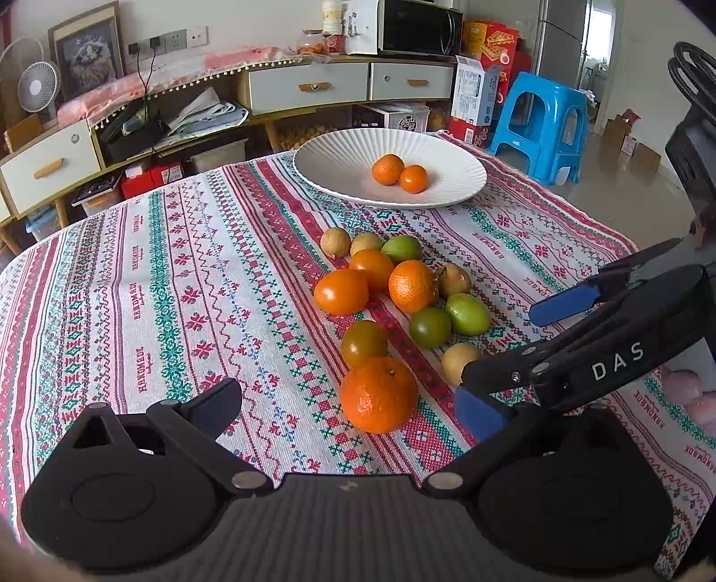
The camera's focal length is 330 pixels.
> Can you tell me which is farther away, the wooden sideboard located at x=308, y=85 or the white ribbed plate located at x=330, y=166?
the wooden sideboard
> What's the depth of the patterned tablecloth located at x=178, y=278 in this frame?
roughly 24.9 cm
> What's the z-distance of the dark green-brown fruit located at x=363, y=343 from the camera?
roughly 19.9 cm
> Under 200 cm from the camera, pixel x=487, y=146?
yes
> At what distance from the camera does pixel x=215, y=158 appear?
roughly 106.6 cm
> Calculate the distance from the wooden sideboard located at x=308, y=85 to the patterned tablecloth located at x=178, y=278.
roughly 108.0 cm
